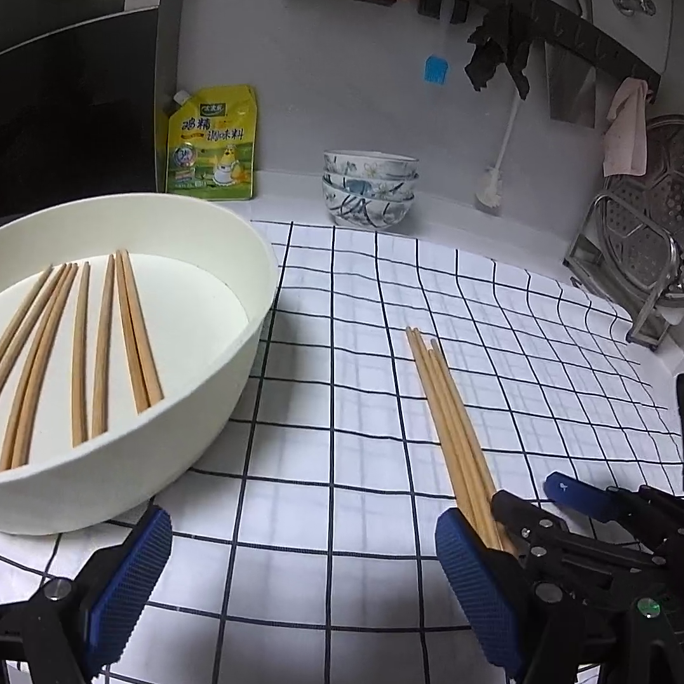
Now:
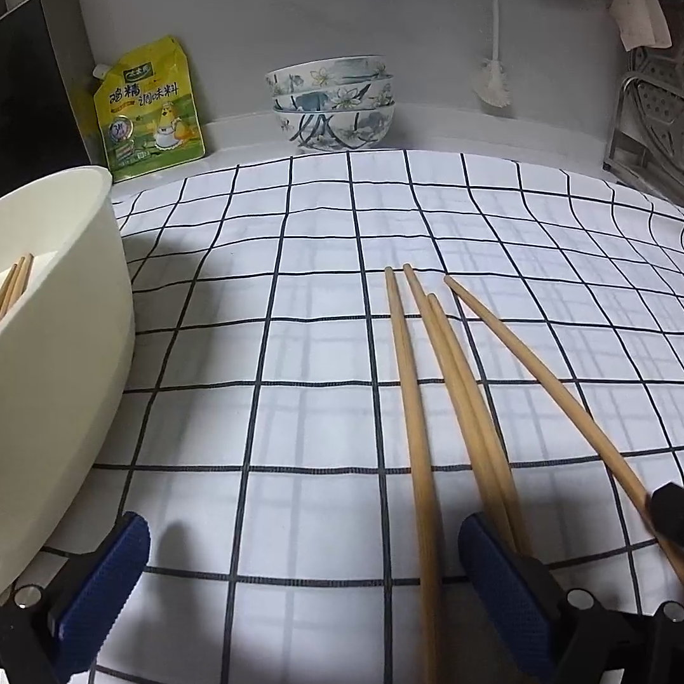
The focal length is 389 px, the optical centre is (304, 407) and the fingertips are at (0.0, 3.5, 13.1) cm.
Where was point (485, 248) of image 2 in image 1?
[463, 323]
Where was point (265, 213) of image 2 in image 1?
[316, 268]
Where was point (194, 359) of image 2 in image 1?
[285, 364]
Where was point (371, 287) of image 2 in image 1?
[393, 339]
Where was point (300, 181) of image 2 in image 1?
[339, 248]
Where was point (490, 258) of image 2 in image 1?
[466, 331]
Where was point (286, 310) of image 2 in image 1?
[342, 343]
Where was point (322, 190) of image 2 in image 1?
[356, 259]
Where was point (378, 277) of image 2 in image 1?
[397, 333]
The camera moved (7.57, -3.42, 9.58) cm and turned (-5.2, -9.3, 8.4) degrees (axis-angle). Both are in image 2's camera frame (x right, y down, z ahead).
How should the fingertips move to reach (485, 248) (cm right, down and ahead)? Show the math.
Same point in image 1: (463, 323)
Lens distortion: too large to triangulate
Estimated depth ~ 21.1 cm
Right of the camera ~ 11.4 cm
Down from the camera ~ -10.0 cm
Offset = (right, down, depth) - fingertips = (11.4, -10.0, 21.1) - (0.0, 3.5, 13.1) = (11.4, -13.5, 8.0) cm
Is that point where the fingertips would close? no
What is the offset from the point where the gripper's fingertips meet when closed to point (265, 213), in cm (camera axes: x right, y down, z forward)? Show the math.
Same point in image 1: (316, 268)
Lens distortion: significant, but it mostly cancels in the depth
Corrected for the turn = (316, 268) rotated by (5.2, 9.3, -8.4) degrees = (357, 219)
Disparity in x = 357 - 265 = 92 px
Pixels from centre = 357 - 304 = 53 px
Depth = (focal length * move right - pixels from centre * move ahead) / disparity = (389 * 7.57 - 53 * 9.58) / 92 = (2944.73 - 507.74) / 92 = 2436.99 / 92 = 26.5 cm
Right of the camera ~ -2.9 cm
Down from the camera ~ -14.6 cm
Offset = (right, down, depth) - fingertips = (-2.9, -14.6, 26.5) - (0.0, 3.5, 13.1) = (-2.9, -18.1, 13.4) cm
Is that point where the fingertips would close? no
